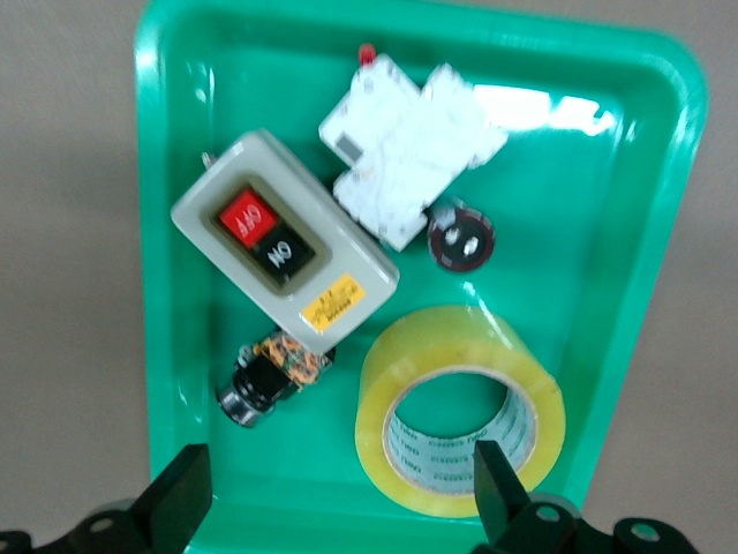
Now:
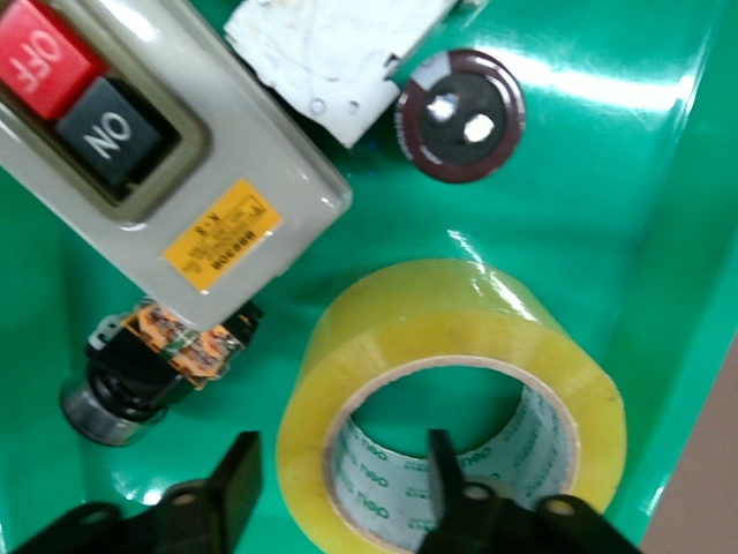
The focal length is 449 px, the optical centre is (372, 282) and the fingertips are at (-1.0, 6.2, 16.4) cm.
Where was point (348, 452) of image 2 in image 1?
[393, 431]
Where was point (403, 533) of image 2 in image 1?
[430, 481]
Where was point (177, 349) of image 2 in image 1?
[290, 365]
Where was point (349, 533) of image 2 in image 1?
[398, 479]
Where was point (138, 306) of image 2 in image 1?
[269, 340]
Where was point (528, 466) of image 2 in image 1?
[510, 438]
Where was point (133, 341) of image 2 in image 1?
[265, 361]
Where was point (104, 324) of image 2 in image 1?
[242, 350]
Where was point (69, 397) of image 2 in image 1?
[223, 395]
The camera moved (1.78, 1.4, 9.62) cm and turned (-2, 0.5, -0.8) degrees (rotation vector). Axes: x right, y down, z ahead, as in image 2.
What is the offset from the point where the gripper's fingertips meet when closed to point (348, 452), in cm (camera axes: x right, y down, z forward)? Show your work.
Match in image 1: (393, 431)
Lens distortion: small
Corrected for the turn = (393, 431) rotated by (2, -0.5, 0.8) degrees = (387, 414)
Parallax in x = 387 − 348 = 39 px
Pixels from centre = 387 − 372 = 15 px
Depth = (focal length × move right − pixels from centre × move ahead) ÷ parallax = (449 × 1.78 − 15 × 9.62) ÷ 39 = (799.22 − 144.3) ÷ 39 = 654.92 ÷ 39 = 16.8 cm
Right of the camera = (x − centre x) × depth ÷ focal length = (348 − 372) × 16.8 ÷ 449 = -0.9 cm
Down from the camera = (y − centre y) × depth ÷ focal length = (452 − 282) × 16.8 ÷ 449 = 6.4 cm
From the fingertips = (right, down, depth) − fingertips = (-0.9, 6.4, 16.8) − (-1.0, 6.2, 16.4) = (0.1, 0.2, 0.4) cm
Between the fingers? yes
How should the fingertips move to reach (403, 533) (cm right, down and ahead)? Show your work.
Match in image 1: (430, 481)
Lens distortion: small
Corrected for the turn = (430, 481) rotated by (2, -0.5, 0.8) degrees = (423, 463)
Parallax in y = 463 − 533 = -70 px
Pixels from centre = 463 − 282 = 181 px
Depth = (focal length × move down − pixels from centre × move ahead) ÷ parallax = (449 × 1.4 − 181 × 9.62) ÷ (-70) = (628.6 − 1741.22) ÷ (-70) = -1112.62 ÷ (-70) = 15.9 cm
Right of the camera = (x − centre x) × depth ÷ focal length = (403 − 372) × 15.9 ÷ 449 = 1.1 cm
Down from the camera = (y − centre y) × depth ÷ focal length = (533 − 282) × 15.9 ÷ 449 = 8.9 cm
From the fingertips = (right, down, depth) − fingertips = (1.1, 8.9, 15.9) − (-1.0, 6.2, 16.4) = (2.1, 2.7, -0.5) cm
Between the fingers? no
